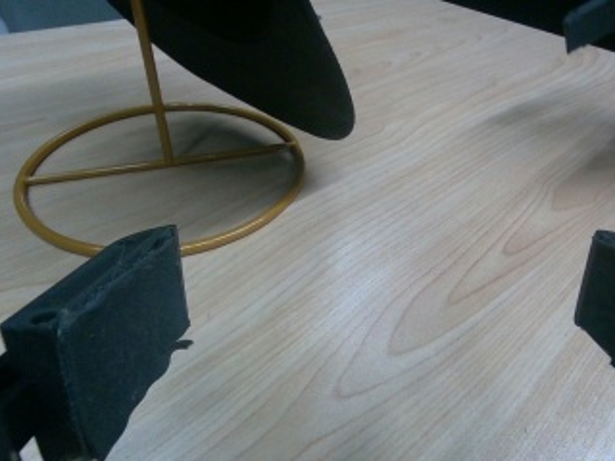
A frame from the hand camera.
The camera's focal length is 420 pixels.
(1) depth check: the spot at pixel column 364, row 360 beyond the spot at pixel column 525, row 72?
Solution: No
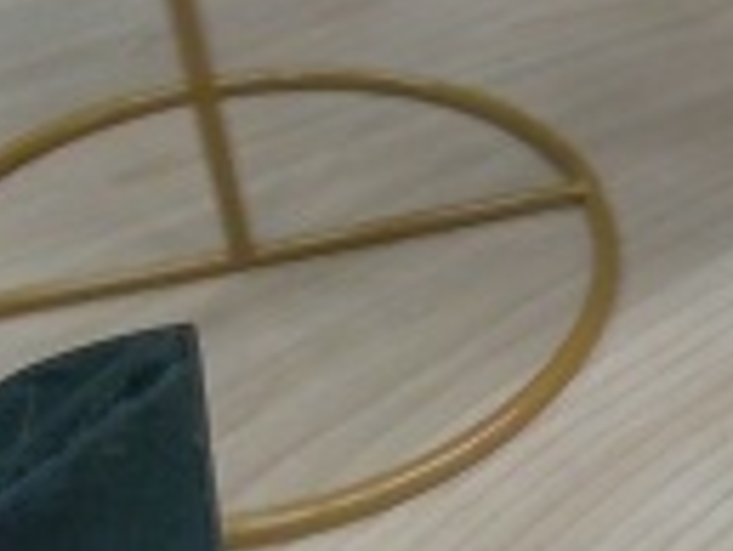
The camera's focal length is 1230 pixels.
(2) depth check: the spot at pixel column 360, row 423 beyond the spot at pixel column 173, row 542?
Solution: Yes
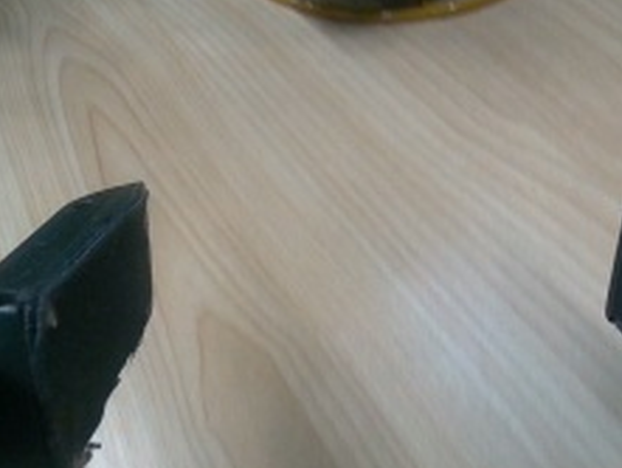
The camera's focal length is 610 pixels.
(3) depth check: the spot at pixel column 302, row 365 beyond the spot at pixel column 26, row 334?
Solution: Yes
